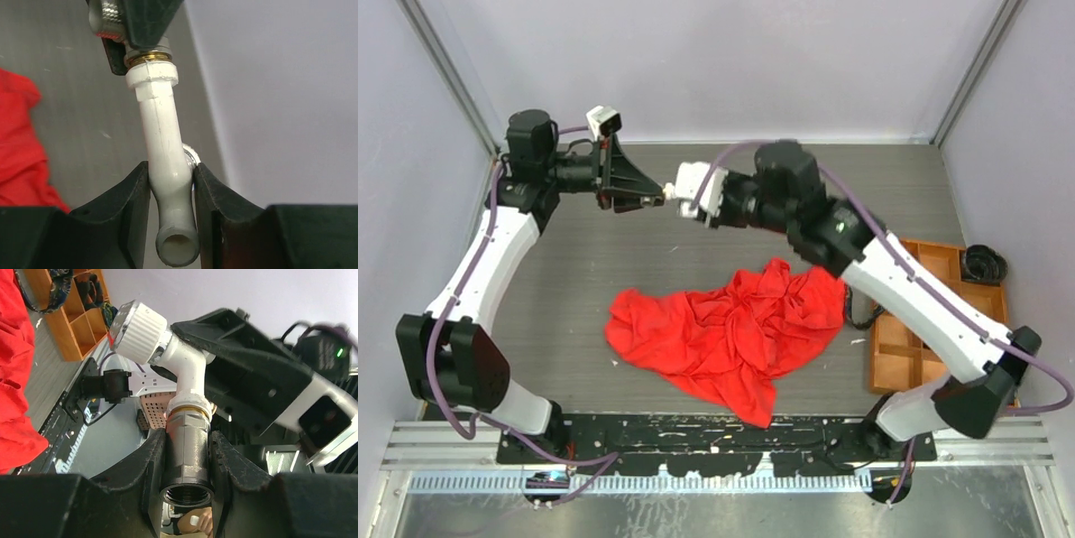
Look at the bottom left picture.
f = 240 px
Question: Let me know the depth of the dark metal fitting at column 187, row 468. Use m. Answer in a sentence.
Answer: The dark metal fitting at column 187, row 468 appears at a camera distance of 0.111m.

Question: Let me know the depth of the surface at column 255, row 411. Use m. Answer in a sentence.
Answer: The surface at column 255, row 411 appears at a camera distance of 0.208m.

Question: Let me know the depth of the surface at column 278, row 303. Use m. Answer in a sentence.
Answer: The surface at column 278, row 303 appears at a camera distance of 0.762m.

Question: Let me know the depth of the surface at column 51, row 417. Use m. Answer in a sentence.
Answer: The surface at column 51, row 417 appears at a camera distance of 0.551m.

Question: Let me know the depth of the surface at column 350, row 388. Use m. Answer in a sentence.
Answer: The surface at column 350, row 388 appears at a camera distance of 3.233m.

